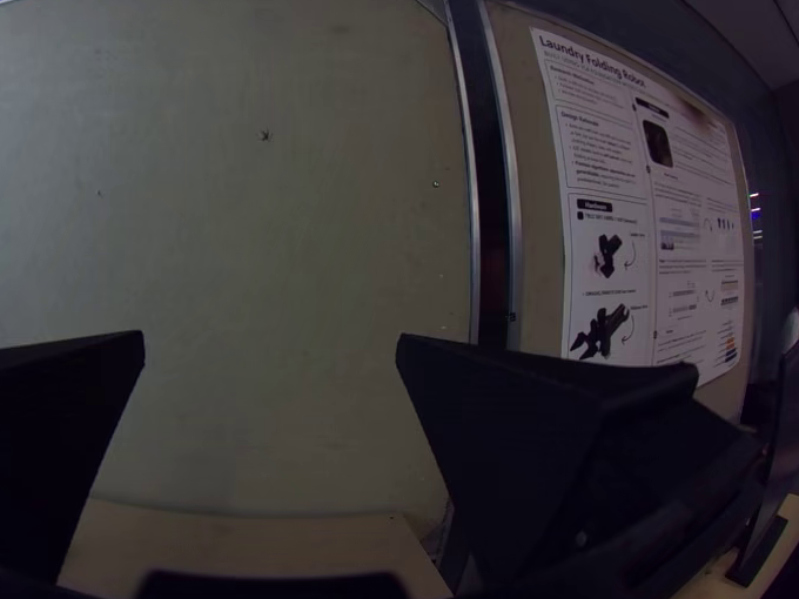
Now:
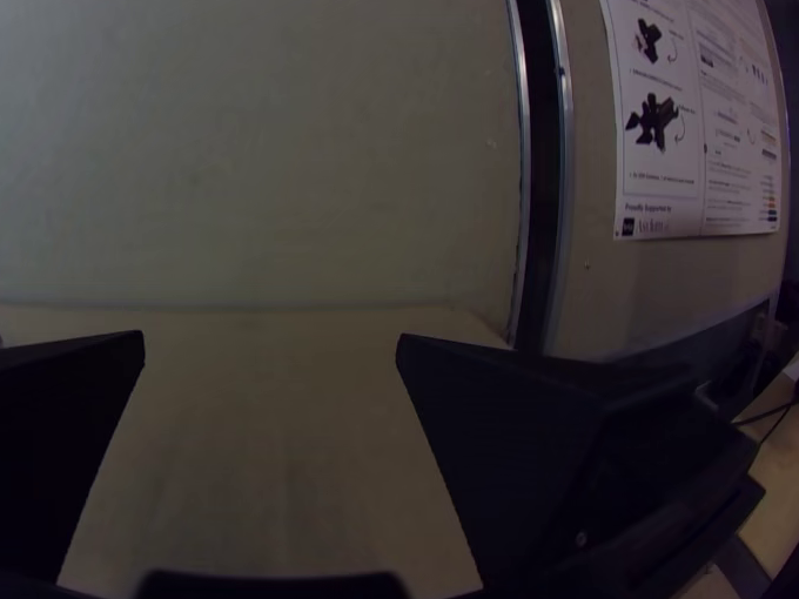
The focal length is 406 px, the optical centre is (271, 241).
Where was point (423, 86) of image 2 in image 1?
[383, 346]
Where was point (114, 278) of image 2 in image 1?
[111, 476]
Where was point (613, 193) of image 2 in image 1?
hidden
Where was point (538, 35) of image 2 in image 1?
[496, 283]
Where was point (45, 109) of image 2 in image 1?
[51, 326]
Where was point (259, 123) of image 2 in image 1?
[239, 377]
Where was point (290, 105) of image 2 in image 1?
[266, 363]
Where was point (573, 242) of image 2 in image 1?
hidden
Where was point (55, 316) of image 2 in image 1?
hidden
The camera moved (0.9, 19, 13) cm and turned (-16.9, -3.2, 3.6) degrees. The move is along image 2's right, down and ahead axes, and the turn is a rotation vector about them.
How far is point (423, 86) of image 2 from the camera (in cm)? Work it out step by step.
In image 1: (383, 346)
Lens distortion: too large to triangulate
Depth by eye: about 51.6 cm
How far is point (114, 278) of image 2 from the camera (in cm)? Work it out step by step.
In image 1: (111, 476)
Lens distortion: too large to triangulate
Depth by eye: about 58.6 cm
